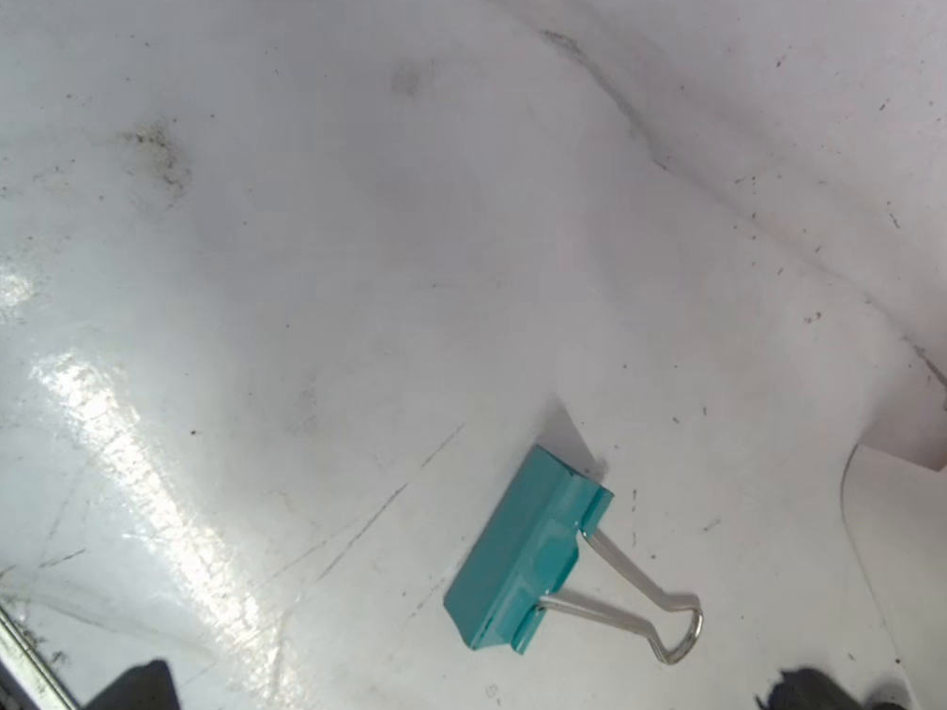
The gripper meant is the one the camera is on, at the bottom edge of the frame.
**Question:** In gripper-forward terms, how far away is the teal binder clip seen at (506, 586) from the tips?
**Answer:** About 6.0 centimetres along the axis.

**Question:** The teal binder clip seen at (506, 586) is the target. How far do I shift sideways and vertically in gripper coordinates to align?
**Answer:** Move the gripper 0.6 centimetres right and 4.1 centimetres down.

